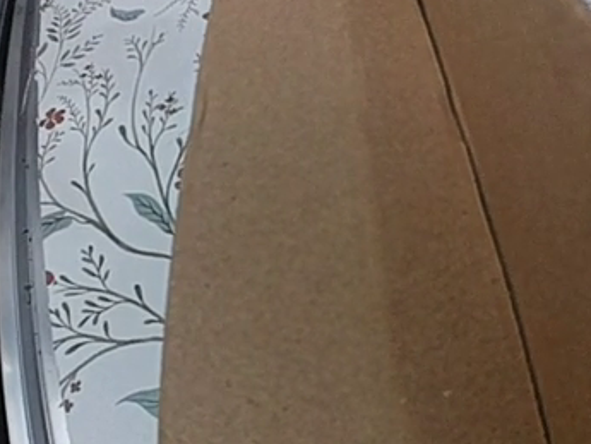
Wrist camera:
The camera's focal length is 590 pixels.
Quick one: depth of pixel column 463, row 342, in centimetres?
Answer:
7.4 centimetres
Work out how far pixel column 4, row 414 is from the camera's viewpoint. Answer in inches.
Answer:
7.2 inches
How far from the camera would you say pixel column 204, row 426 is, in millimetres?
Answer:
70 millimetres
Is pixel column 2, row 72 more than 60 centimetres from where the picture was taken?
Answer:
No
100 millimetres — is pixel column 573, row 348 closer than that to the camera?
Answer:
Yes
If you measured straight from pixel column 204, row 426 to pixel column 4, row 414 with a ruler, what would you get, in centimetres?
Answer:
15.2 centimetres
